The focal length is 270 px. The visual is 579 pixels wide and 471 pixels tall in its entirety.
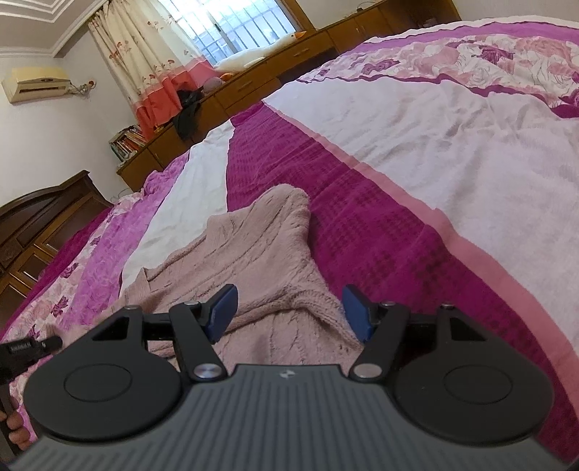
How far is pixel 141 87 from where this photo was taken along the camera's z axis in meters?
2.037

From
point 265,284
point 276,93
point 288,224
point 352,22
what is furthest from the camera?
point 352,22

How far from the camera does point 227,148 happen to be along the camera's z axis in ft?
2.699

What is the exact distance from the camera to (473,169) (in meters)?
0.171

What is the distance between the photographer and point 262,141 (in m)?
0.610

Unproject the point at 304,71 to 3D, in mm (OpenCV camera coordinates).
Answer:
(135, -1339, 2072)

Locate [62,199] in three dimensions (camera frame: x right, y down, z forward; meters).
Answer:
(-1.537, -0.180, 1.348)

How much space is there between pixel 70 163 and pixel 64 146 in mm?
192

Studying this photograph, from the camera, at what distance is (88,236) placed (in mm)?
1113

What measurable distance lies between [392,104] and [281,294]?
32.6 cm

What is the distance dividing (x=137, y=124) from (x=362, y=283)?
288.7 cm

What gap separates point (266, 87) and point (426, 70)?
198.9 cm

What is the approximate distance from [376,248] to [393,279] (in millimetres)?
40

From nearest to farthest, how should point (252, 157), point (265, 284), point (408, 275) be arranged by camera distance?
point (408, 275), point (265, 284), point (252, 157)

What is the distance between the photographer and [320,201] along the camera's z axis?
285mm

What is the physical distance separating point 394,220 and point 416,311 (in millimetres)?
85

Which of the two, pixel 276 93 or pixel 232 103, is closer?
pixel 276 93

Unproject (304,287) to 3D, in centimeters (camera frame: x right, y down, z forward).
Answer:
(1.0, 3.9, 17.2)

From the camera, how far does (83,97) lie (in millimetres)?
2064

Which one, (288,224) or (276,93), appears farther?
(276,93)

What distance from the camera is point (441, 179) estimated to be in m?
0.193

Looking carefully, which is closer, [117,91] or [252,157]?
[252,157]

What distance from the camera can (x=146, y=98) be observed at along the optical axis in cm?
208.5
